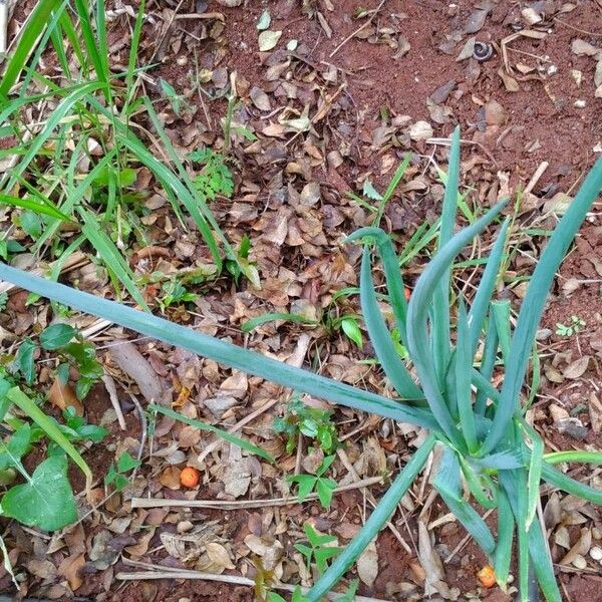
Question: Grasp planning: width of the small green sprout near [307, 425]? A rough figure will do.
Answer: Roughly 4 cm

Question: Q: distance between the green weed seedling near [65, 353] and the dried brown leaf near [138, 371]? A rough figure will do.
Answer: Roughly 5 cm

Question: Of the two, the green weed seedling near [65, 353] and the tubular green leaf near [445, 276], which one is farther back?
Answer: The green weed seedling

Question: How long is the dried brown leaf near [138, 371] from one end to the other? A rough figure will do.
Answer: Roughly 5 cm

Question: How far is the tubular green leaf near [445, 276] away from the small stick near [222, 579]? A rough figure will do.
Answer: Roughly 24 cm

